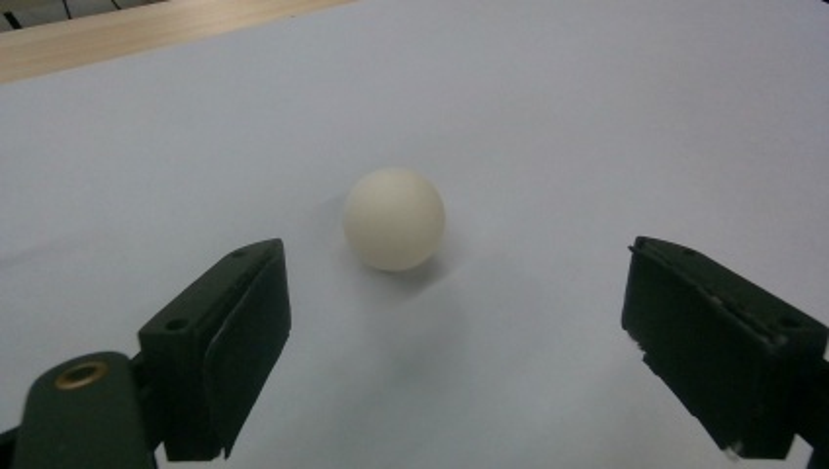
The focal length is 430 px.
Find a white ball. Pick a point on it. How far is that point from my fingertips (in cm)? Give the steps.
Where the fingertips would meet: at (450, 262), depth ≈ 11.4 cm
White ball: at (395, 215), depth ≈ 15.2 cm
Ahead = object depth − fingertip depth = 15.2 − 11.4 = 3.8 cm
Right of the fingertips ≈ -1.6 cm
Down from the fingertips ≈ -1.4 cm
Total distance = √(ahead² + right² + down²) = √(3.8² + (-1.6)² + (-1.4)²) = 4.4 cm
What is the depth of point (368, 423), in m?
0.142
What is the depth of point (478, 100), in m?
0.245
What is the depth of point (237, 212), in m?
0.189
